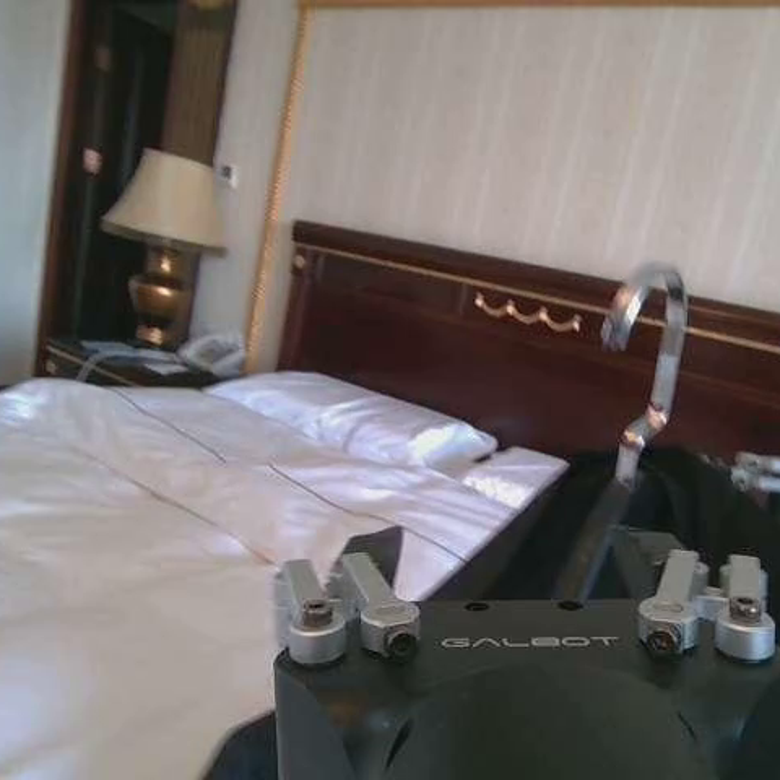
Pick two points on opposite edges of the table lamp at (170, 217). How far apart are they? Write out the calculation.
Real size ≈ 57.6 cm
Opposite edges: (130, 296), (199, 162)
Apparent size = √((199 - 130)² + (296 - 162)²) = 151 px
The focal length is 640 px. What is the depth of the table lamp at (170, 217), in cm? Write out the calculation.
Distance from the camera = focal length · real size / apparent size = 640 · 57.6 / 151 = 244.1 cm
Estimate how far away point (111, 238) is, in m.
3.362
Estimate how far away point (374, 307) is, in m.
2.212
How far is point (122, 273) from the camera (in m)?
3.455
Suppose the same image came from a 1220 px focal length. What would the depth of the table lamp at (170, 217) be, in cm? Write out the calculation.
Distance from the camera = focal length · real size / apparent size = 1220 · 57.6 / 151 = 465.4 cm
